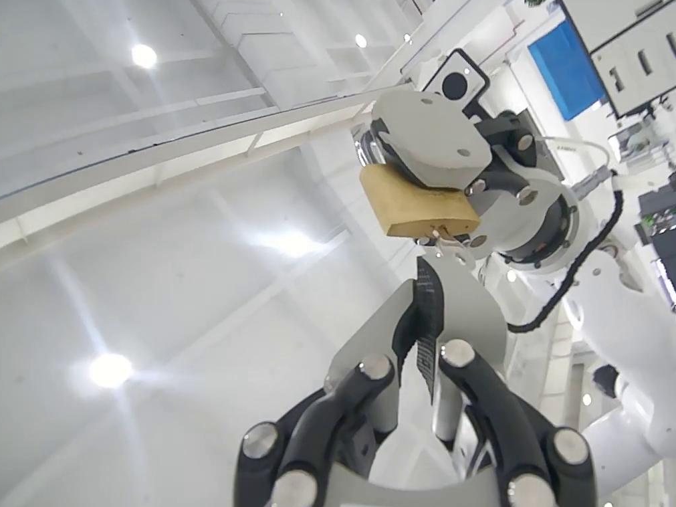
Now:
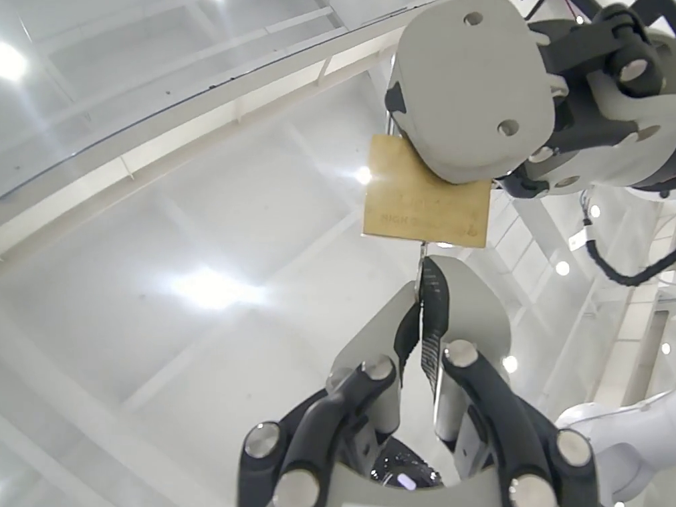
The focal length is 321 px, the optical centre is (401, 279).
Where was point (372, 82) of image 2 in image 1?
[303, 157]
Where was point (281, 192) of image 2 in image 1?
[199, 260]
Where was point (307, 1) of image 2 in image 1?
[240, 80]
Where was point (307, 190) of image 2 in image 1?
[229, 257]
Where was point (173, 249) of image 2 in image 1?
[65, 320]
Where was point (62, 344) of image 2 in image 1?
out of view
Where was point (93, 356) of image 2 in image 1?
out of view
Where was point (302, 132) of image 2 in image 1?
[227, 200]
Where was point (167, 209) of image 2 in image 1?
[63, 275]
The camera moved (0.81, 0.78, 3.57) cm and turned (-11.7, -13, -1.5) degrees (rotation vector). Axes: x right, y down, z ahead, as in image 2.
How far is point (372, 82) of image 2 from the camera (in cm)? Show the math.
Same point in image 1: (303, 157)
Lens distortion: small
With the camera's turn undone = (303, 157) rotated by (11.7, 13, 1.5) degrees = (377, 80)
Shift in x = 377 − 372 = 5 px, too small to triangulate
Depth by eye ≈ 354.1 cm
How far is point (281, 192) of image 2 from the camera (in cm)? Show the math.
Same point in image 1: (199, 260)
Lens distortion: small
With the camera's turn undone = (199, 260) rotated by (11.7, 13, 1.5) degrees = (286, 194)
Shift in x = 286 − 281 = 5 px, too small to triangulate
Depth by eye ≈ 302.6 cm
